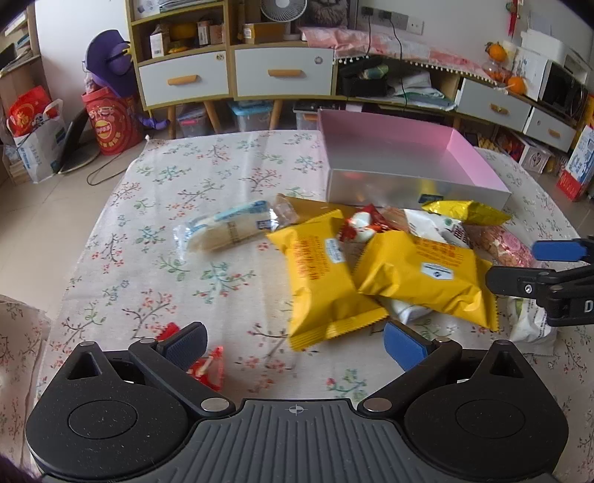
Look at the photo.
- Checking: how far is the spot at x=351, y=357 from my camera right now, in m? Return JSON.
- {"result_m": 0.199}
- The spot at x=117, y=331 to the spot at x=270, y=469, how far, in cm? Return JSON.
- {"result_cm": 22.6}
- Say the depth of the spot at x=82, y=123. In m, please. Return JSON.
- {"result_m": 0.963}
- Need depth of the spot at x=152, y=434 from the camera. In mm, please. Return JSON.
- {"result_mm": 45}
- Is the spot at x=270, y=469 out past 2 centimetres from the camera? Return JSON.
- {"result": true}
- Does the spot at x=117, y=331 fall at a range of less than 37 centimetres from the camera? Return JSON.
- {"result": true}
